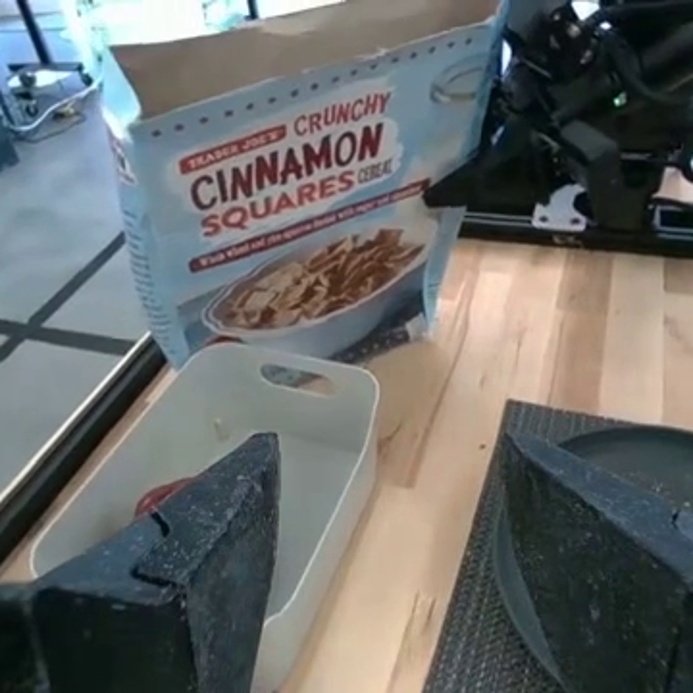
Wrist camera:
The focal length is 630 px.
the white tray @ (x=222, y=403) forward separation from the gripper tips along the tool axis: 330 mm
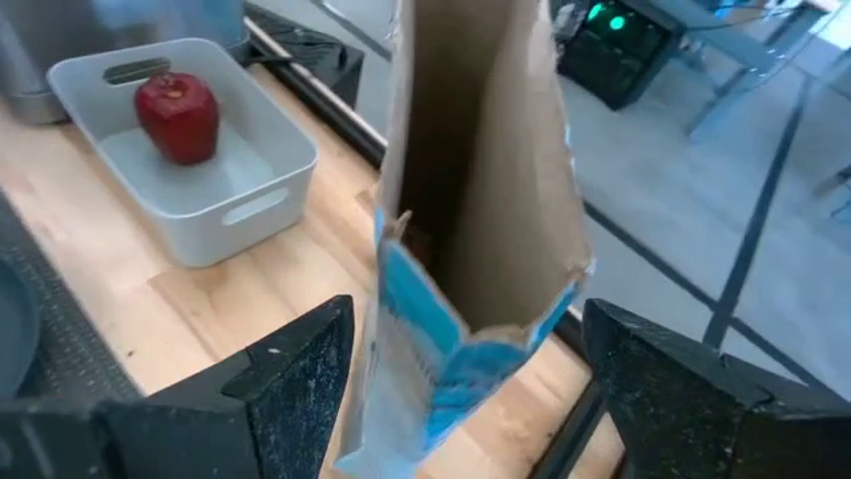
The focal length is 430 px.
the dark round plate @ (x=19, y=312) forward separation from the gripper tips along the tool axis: 157 mm
